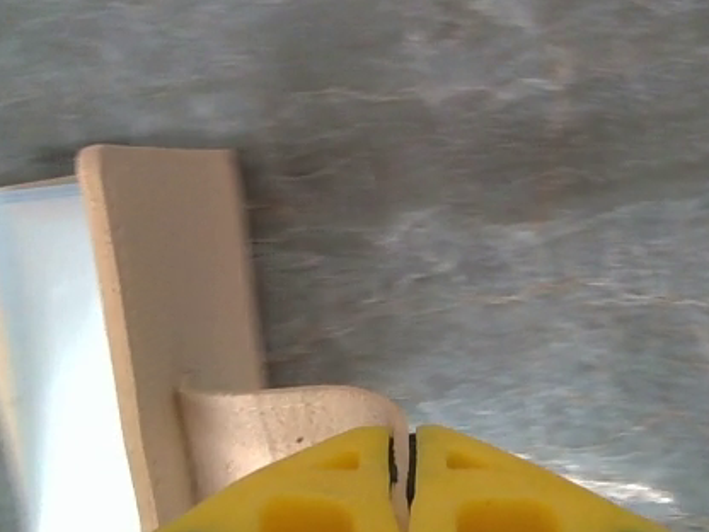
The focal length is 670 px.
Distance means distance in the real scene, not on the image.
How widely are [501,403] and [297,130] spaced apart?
8.5 centimetres

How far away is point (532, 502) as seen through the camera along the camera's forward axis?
71 millimetres

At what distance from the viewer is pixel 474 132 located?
15.4 cm

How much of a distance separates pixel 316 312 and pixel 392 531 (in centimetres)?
11.1

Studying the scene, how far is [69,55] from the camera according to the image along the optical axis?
18.0cm

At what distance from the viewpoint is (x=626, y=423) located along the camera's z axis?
0.520ft

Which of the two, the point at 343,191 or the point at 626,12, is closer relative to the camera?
the point at 626,12

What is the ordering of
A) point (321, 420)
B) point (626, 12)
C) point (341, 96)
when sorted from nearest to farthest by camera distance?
1. point (321, 420)
2. point (626, 12)
3. point (341, 96)

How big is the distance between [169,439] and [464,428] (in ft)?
0.258

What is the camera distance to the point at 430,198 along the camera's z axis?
16.0 centimetres

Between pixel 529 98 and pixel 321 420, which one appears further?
pixel 529 98

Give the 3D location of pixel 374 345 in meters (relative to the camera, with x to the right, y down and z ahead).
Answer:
(0.005, 0.020, 0.173)

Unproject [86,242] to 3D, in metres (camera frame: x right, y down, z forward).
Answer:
(-0.072, -0.007, 0.186)

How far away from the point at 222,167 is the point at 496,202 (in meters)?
0.068

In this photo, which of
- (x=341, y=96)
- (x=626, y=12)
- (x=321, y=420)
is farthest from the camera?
(x=341, y=96)

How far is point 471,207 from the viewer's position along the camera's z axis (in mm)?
158

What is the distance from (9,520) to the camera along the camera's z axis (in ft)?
0.722

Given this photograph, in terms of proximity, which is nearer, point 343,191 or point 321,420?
point 321,420

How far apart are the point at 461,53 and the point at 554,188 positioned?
0.038 m

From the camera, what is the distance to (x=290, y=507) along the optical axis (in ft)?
0.239

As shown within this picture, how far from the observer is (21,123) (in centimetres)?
18.9

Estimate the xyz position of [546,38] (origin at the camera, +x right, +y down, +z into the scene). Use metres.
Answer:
(0.043, -0.052, 0.144)

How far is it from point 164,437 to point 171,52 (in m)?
0.100
